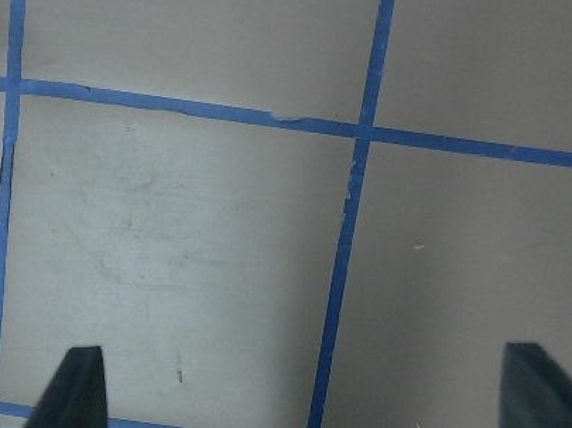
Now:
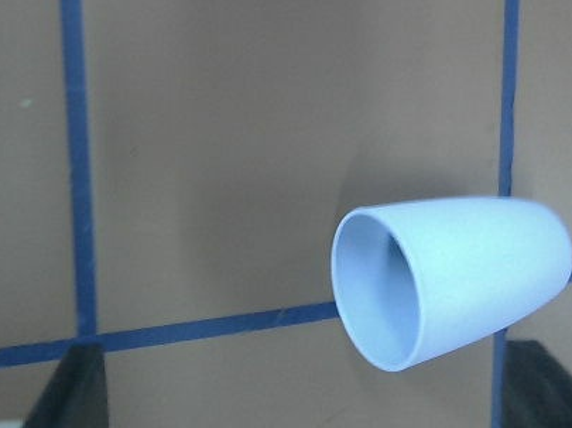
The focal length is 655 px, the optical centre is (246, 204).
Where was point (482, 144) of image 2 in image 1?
out of view
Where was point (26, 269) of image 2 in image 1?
[335, 66]
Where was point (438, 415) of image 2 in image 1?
out of view
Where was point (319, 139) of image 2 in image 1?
out of view
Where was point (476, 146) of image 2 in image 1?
out of view
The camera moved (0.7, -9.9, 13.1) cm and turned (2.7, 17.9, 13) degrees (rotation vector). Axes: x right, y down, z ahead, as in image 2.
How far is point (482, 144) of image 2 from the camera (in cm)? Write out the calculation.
In image 1: out of view, so can't triangulate
Depth by eye ~ 38.6 cm
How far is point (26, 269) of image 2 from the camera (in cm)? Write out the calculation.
In image 1: (335, 66)
Lens distortion: small
Corrected for the turn = (335, 66) rotated by (-2.7, -17.9, -13) degrees = (100, 103)
Parallax in y = 103 - 269 = -166 px
Pixels from centre = 103 - 204 = -101 px
Depth = (focal length * move down - pixels from centre * move ahead) / parallax = (655 * (-9.9) - (-101) * 13.1) / (-166) = (-6484.5 - (-1323.1)) / (-166) = -5161.4 / (-166) = 31.1 cm
